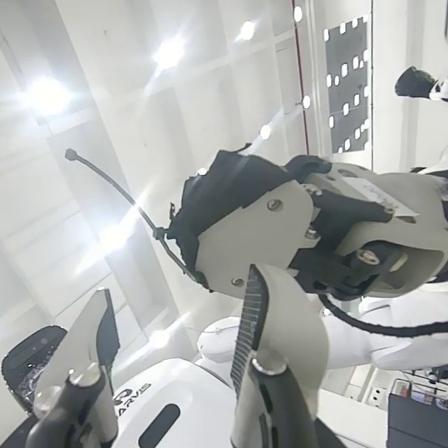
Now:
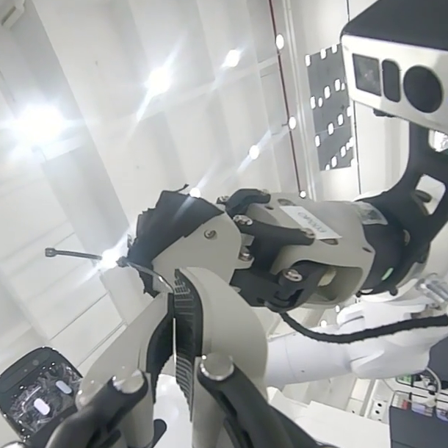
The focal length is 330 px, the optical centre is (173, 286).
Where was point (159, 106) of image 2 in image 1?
[169, 81]
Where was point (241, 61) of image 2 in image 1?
[256, 34]
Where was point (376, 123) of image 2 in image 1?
[394, 104]
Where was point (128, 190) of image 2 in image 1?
[134, 169]
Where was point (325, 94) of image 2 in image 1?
[342, 72]
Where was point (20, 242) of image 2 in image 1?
[26, 219]
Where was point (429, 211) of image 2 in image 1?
out of view
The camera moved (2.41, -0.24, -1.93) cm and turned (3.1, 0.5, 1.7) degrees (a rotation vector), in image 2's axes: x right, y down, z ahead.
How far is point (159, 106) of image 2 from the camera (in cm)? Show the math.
Match in image 1: (169, 81)
Lens distortion: small
Corrected for the turn = (169, 81) rotated by (-3.1, -0.5, -1.7) degrees = (161, 105)
Shift in x = 161 - 159 = 2 px, too small to triangulate
Depth by eye ≈ 362.4 cm
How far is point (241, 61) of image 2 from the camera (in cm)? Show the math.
Match in image 1: (256, 34)
Lens distortion: small
Corrected for the turn = (256, 34) rotated by (-3.1, -0.5, -1.7) degrees = (243, 59)
Shift in x = 243 - 241 = 2 px, too small to triangulate
Depth by eye ≈ 464.5 cm
